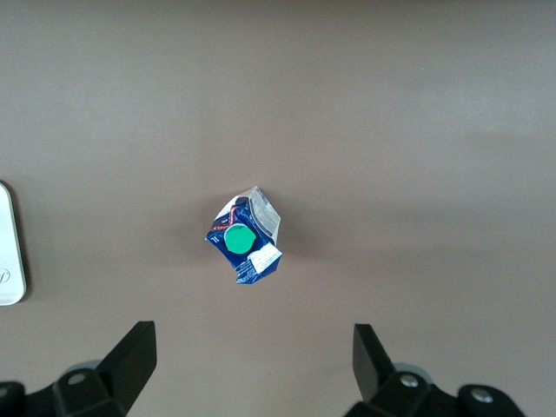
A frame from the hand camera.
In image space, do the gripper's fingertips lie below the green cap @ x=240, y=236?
yes
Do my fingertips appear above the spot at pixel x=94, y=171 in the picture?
no
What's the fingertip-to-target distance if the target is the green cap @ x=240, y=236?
0.218 m
